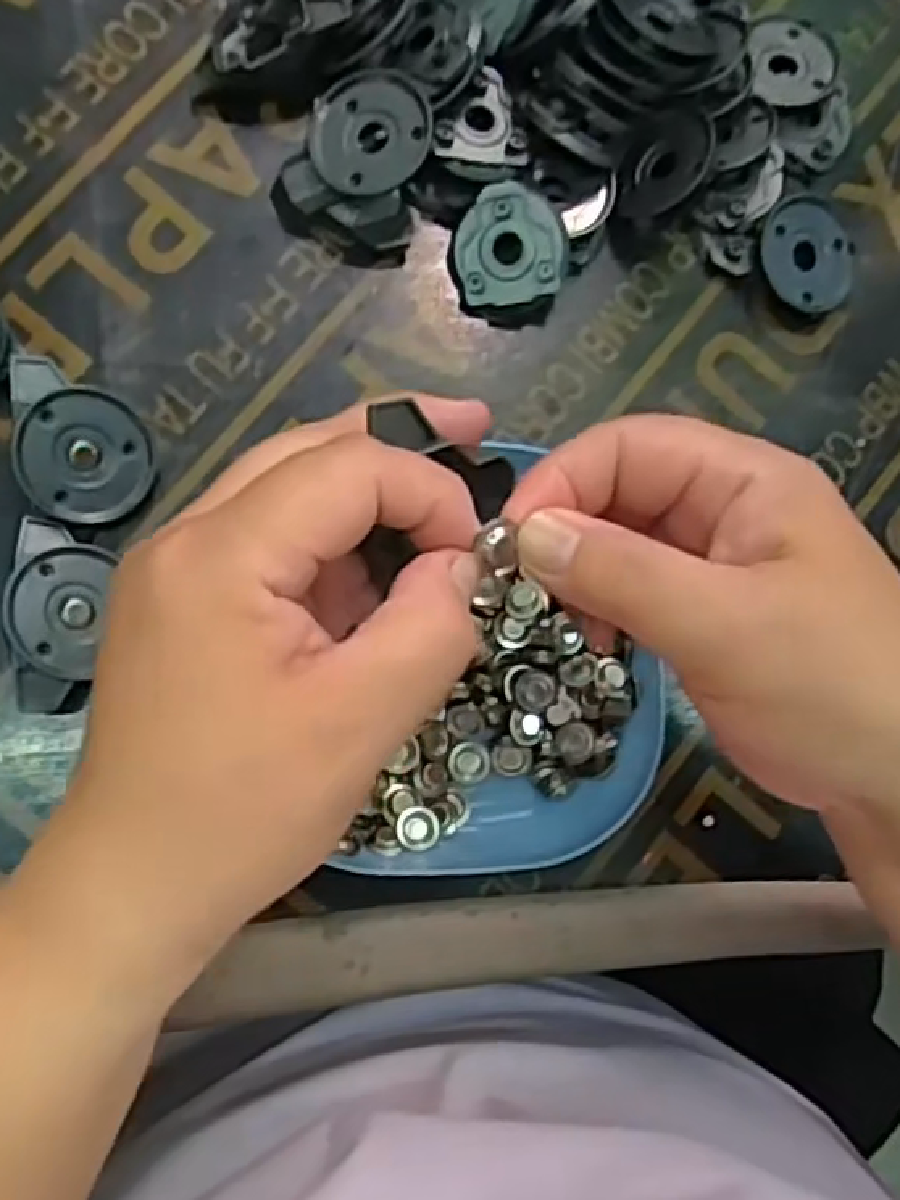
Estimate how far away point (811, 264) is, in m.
0.377
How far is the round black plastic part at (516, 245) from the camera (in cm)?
36.4
